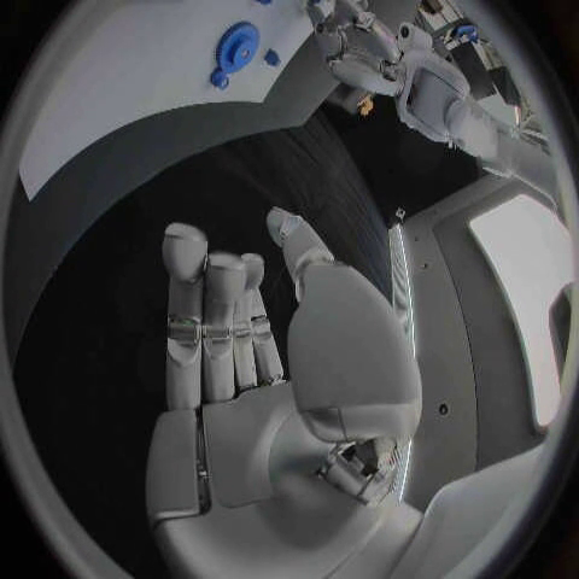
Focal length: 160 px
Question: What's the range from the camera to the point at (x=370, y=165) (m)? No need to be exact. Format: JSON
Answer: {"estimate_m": 2.1}

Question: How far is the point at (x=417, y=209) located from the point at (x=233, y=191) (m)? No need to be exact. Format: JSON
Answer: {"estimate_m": 2.9}

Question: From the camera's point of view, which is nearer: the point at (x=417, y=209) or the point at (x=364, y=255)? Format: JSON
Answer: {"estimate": "point at (x=364, y=255)"}

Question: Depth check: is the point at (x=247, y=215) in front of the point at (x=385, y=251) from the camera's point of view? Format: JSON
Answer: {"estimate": true}

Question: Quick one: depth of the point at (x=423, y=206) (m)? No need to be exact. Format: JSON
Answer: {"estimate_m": 2.0}

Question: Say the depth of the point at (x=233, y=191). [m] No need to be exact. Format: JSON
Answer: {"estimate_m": 0.7}

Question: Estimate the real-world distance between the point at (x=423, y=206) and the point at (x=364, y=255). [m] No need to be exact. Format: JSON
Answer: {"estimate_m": 1.8}

